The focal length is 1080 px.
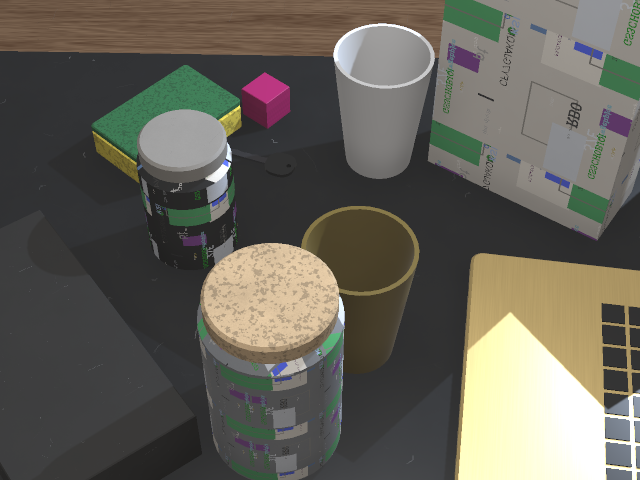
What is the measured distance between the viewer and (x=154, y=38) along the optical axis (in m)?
2.29

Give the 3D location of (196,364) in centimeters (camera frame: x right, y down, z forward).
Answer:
(-8.6, 8.6, 75.3)

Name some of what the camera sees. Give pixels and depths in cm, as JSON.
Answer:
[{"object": "jar", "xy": [187, 189], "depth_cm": 73.8}]

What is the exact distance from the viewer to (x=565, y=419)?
710 mm

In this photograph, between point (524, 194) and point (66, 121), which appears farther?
point (66, 121)

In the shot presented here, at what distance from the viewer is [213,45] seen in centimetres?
227.7

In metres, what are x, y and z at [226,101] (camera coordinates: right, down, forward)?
(-0.076, -0.113, 0.886)

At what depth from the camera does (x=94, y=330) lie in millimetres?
712

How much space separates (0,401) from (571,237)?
434 mm

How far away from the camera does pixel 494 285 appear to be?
0.78 m

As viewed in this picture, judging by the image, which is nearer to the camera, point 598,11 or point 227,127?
point 598,11

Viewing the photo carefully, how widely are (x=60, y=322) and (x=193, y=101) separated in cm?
24.8

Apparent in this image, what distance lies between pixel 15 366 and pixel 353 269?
0.763ft

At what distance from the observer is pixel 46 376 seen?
68.8 centimetres

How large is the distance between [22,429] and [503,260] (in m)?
0.36

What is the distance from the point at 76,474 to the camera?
0.64 metres

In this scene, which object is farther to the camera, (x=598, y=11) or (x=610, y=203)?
(x=610, y=203)

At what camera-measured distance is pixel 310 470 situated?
0.69m
